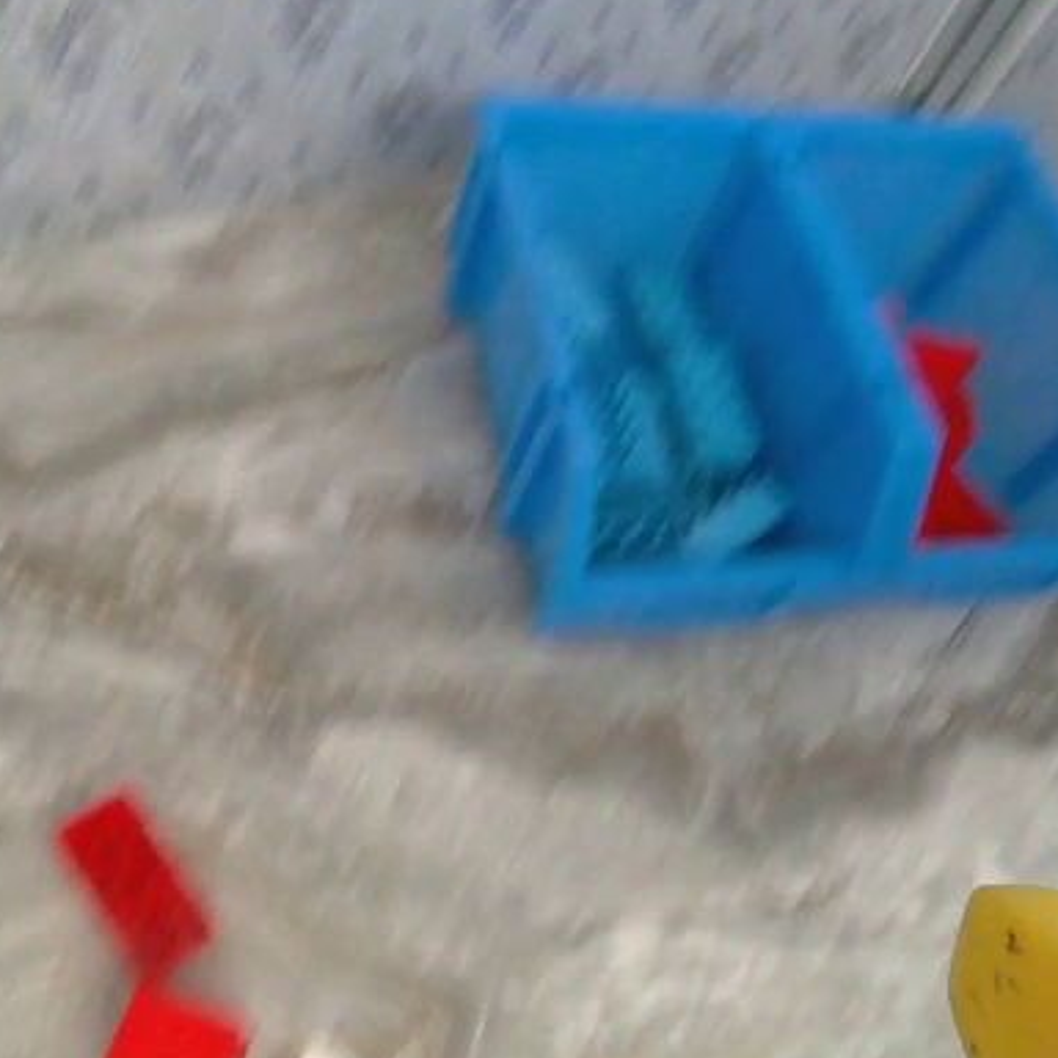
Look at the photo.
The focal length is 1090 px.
Question: Which sits further from the lens, the red lego at x=161, y=924 or the blue bin? Reply in plain English.
Answer: The blue bin is the farther one.

Question: Ignore everything else; how wide is the red lego at x=161, y=924? Reply in plain English.
Answer: Just about 2.9 cm.

Question: Please estimate the real-world length of the red lego at x=161, y=924, taking its longest visible dimension. Reply in plain English.
Answer: About 6.3 cm.

